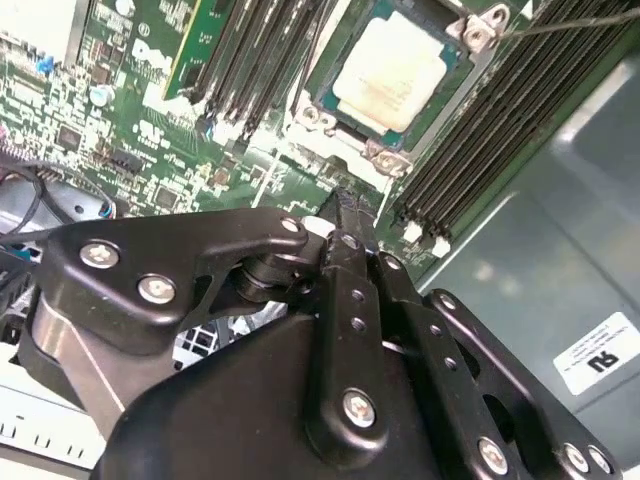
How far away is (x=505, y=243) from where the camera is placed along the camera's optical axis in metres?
0.205

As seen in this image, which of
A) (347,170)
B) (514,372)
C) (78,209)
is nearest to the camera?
(514,372)

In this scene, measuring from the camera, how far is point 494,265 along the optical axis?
0.205 metres

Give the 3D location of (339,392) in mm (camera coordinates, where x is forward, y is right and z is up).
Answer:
(63, 3, -24)

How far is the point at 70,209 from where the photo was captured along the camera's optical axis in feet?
0.821

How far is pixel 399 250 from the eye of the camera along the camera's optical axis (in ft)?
0.812

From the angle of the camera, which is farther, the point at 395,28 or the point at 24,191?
the point at 24,191

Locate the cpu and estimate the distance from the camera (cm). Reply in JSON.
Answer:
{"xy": [395, 81], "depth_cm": 18.6}

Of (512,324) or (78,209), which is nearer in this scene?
(512,324)

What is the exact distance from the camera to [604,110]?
18.8 centimetres

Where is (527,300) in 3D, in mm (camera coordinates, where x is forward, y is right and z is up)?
(175, 93, -28)

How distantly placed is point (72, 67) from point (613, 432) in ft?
0.879

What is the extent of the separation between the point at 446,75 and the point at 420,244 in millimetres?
89

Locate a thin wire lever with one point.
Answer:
[572,24]

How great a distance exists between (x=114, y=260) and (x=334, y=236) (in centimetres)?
6.8

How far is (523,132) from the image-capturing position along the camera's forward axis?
7.96 inches

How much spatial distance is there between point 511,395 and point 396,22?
0.155 metres

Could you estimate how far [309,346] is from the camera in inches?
3.07

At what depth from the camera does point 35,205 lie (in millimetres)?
228
